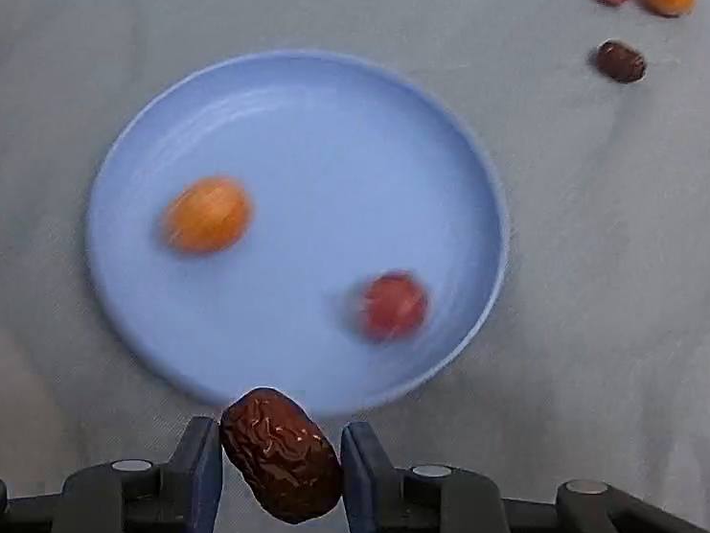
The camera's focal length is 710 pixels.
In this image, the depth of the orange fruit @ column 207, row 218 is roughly 325 millimetres.
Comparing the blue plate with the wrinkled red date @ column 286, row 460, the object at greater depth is the blue plate.
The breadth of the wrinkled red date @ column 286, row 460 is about 18 millimetres.
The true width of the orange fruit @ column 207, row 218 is 40 millimetres.
